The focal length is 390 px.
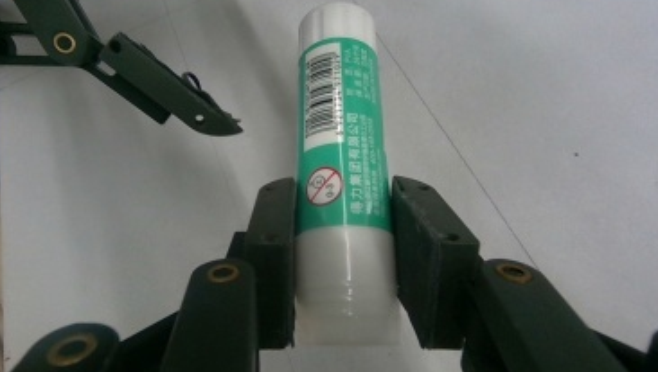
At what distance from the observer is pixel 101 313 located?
5.94 inches

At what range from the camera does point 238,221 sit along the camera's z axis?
15.9cm

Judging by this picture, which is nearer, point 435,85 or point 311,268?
point 311,268

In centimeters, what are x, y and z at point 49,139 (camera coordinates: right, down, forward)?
(-14.2, -2.4, 18.9)

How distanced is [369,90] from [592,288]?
10.3 cm

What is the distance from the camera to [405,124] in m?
0.166

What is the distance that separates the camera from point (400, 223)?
0.084 metres

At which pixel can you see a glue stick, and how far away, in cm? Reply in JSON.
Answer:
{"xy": [342, 162], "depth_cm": 8.4}

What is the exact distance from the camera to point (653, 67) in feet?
0.531

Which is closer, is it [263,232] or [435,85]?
[263,232]

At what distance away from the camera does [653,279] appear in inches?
5.20

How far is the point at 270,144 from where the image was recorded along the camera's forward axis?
17.1 cm

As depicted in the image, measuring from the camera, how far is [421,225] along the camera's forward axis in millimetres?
75

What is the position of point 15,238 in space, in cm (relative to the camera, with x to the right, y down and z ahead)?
(-14.4, 2.4, 16.9)

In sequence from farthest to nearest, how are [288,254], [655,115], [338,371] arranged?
1. [655,115]
2. [338,371]
3. [288,254]

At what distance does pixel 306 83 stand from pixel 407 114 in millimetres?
81

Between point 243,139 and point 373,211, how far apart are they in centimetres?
10.8

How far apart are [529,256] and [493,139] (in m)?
0.047
